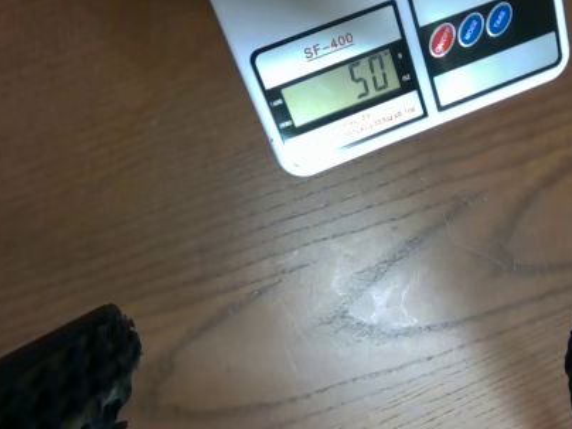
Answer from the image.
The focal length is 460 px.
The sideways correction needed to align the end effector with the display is 0.004 meters right.
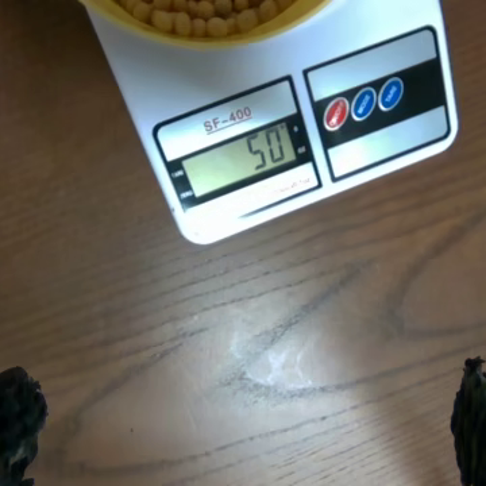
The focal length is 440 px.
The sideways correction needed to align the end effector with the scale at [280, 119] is 0.014 meters right.
